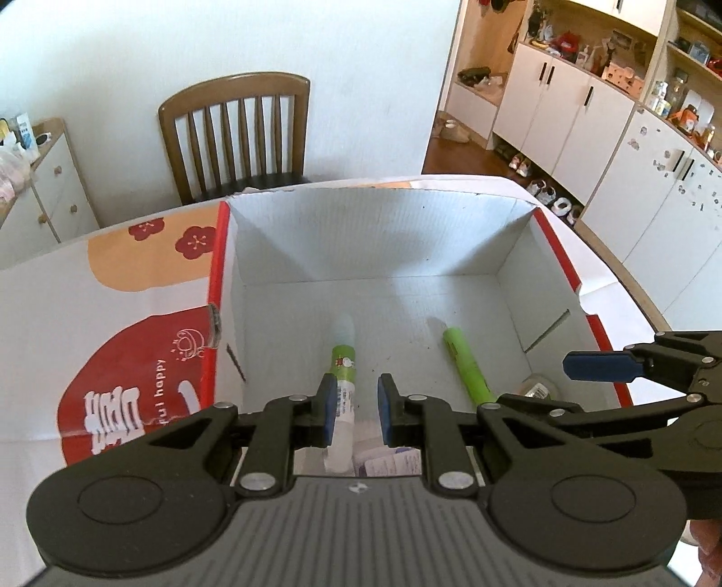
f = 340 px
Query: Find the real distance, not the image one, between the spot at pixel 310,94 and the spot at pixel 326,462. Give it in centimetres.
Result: Around 105.2 centimetres
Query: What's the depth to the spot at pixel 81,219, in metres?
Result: Around 0.734 metres
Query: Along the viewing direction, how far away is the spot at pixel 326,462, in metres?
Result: Around 0.202 metres
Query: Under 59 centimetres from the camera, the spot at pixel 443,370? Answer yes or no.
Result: Yes
